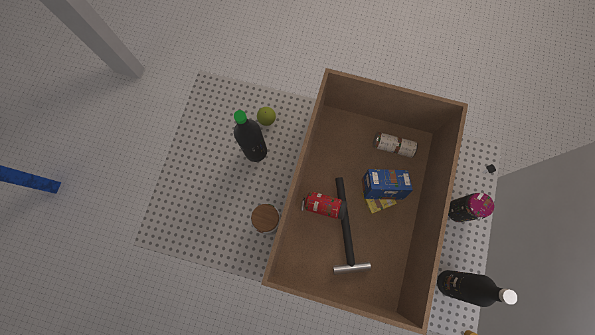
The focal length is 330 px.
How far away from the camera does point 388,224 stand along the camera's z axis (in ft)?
3.44

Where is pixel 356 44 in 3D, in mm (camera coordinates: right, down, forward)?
(358, -747, 2042)

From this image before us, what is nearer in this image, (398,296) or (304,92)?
(398,296)

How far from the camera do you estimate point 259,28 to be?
81.81 inches

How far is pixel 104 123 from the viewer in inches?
76.33

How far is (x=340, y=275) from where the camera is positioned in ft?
3.32

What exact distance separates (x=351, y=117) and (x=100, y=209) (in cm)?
148.2

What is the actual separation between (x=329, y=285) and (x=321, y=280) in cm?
2.7

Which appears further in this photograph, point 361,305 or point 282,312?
point 282,312

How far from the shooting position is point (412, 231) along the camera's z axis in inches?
41.01

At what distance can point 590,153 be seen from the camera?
97.0 cm

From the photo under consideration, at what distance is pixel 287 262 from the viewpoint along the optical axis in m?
1.02

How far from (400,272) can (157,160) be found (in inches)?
56.93

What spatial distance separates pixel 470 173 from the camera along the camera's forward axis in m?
1.09

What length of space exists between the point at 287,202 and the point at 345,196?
28.4 centimetres

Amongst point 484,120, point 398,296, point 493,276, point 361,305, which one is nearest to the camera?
point 361,305

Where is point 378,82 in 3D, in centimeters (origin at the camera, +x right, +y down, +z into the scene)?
(22.3, -23.6, 92.7)

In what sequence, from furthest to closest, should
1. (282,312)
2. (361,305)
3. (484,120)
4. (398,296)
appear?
(484,120), (282,312), (398,296), (361,305)

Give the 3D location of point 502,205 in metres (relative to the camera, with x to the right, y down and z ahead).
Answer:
(0.826, 0.151, 1.350)

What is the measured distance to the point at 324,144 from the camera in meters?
1.11

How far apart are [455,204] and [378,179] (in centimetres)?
24.8

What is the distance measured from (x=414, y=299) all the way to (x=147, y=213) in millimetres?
832
